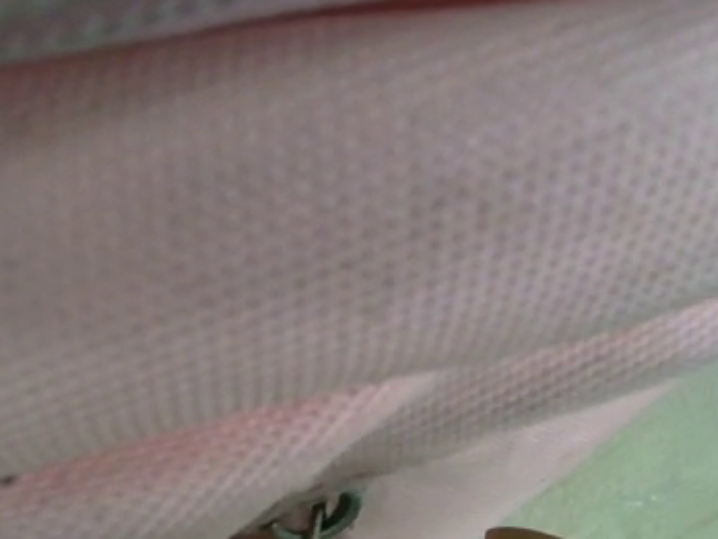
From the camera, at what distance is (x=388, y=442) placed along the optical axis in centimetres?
6.3

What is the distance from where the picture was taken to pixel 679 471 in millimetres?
233

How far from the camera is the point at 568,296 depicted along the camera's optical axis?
5.5cm

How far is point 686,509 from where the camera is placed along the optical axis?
23.1 centimetres

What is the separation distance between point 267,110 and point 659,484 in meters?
0.212

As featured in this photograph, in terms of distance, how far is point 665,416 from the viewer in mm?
236

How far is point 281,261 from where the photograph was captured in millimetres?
49

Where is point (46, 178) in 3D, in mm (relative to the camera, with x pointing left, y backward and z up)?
(18, -45, 5)

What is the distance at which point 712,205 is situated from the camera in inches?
2.09

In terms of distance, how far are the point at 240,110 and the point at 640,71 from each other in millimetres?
25

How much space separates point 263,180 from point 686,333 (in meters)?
0.035

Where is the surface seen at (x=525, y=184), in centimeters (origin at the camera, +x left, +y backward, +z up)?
(-1.0, -5.1, 0.5)

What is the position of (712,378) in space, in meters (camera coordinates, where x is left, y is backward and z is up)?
(-0.110, -0.251, -0.034)

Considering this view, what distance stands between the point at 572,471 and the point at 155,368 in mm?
184

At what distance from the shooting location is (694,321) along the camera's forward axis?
0.199 feet

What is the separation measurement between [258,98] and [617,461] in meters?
0.200

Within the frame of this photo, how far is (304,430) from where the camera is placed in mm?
57
